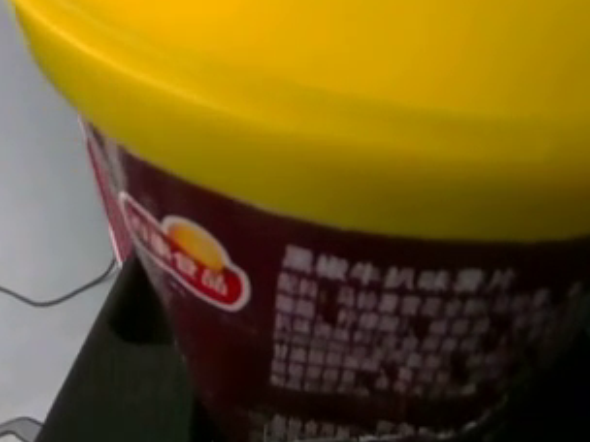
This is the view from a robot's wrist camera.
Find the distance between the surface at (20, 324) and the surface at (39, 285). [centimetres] 7.7 cm
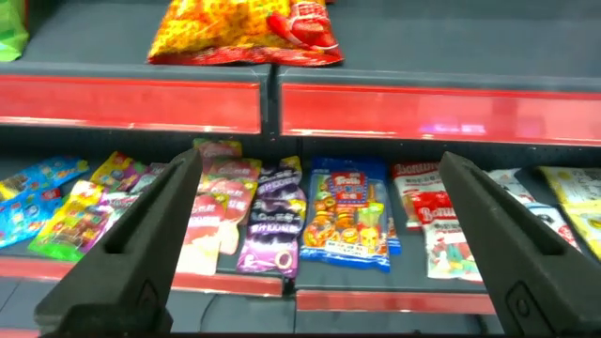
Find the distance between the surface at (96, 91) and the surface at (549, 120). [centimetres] 34.7 cm
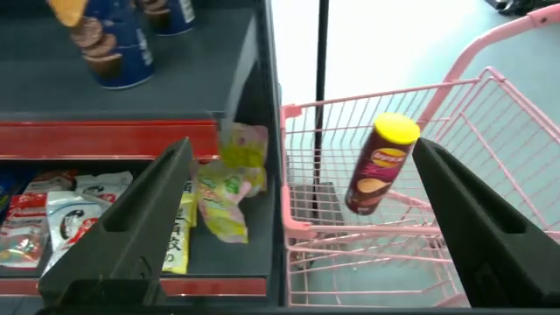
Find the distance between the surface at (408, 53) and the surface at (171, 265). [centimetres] 210.1 cm
